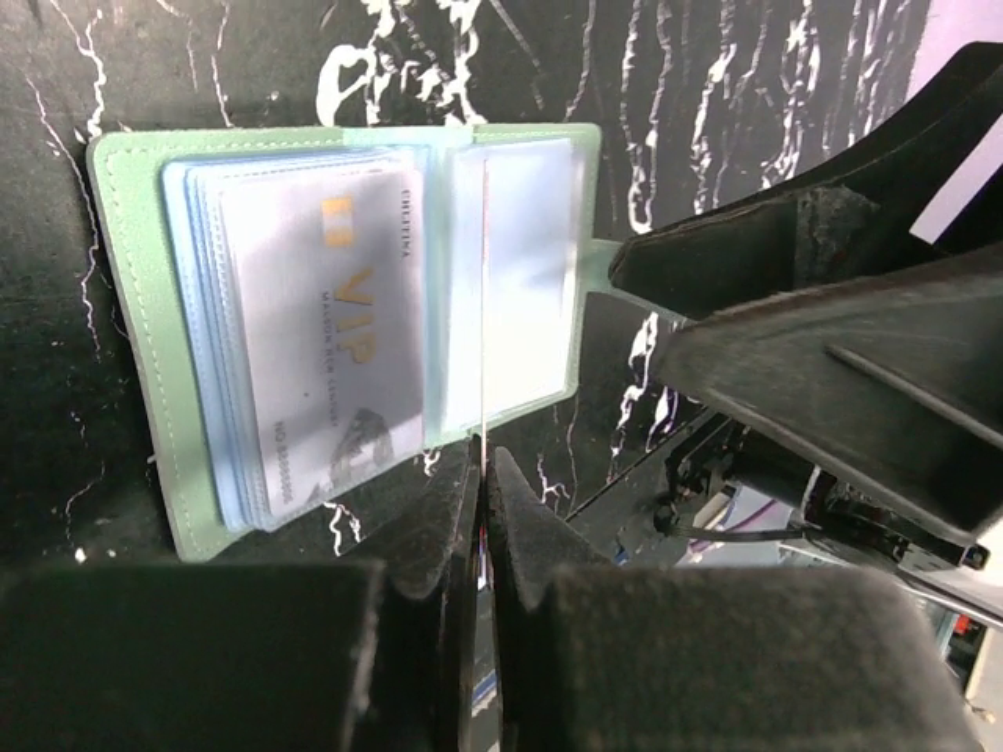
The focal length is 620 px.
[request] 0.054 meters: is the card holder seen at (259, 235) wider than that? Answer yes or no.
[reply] yes
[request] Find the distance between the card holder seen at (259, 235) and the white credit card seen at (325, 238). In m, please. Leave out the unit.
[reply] 0.017
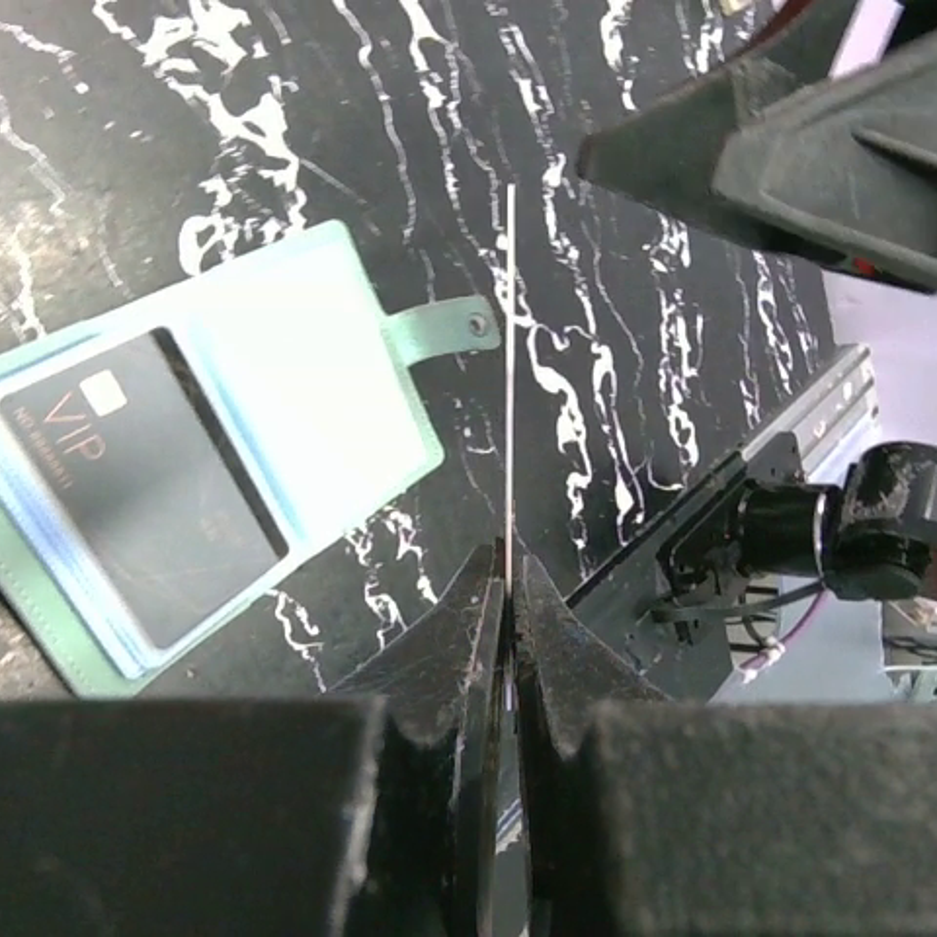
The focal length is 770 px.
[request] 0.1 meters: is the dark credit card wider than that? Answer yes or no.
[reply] no
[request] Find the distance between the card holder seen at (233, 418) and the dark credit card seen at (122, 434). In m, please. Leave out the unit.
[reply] 0.035
